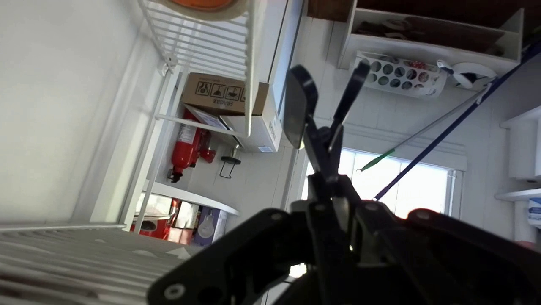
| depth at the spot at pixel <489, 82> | 1.5 metres |
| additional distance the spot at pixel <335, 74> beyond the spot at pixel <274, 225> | 1.5 metres |
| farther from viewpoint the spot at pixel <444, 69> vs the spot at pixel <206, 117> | The spot at pixel <444, 69> |
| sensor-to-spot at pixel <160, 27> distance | 0.3 metres |
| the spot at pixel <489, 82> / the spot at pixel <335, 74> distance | 0.7 metres |
